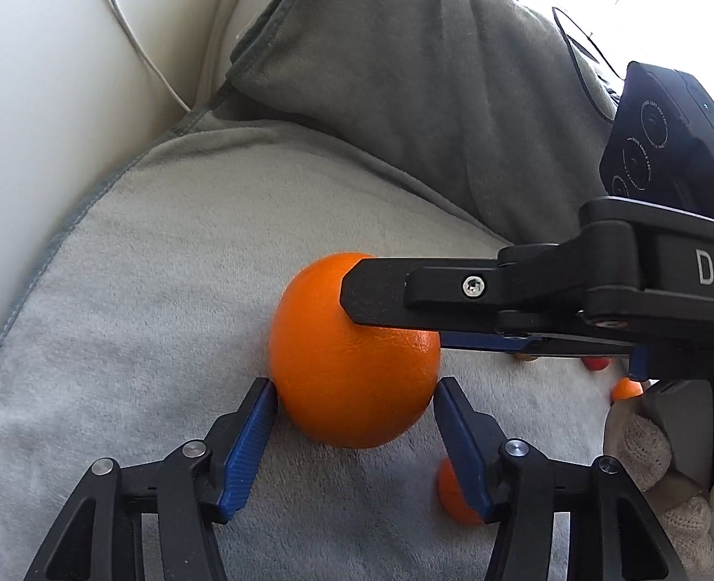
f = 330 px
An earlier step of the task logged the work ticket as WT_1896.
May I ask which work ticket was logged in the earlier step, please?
The work ticket logged earlier was WT_1896.
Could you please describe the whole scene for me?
A black gripper with blue inner pads is positioned around an orange fruit above a soft grey fabric surface. Another black mechanical arm reaches in from the right, partly covering the fruit. A few smaller orange and red items are partly visible nearby, and there is a pale surface at the upper left.
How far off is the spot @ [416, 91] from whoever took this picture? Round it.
About 22 centimetres
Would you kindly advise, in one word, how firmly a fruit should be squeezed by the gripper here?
Gently
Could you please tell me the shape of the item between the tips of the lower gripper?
It is round, like a slightly elongated ball.
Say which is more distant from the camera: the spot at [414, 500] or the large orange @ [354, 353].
The spot at [414, 500]
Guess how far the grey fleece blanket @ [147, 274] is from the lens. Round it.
About 13 centimetres
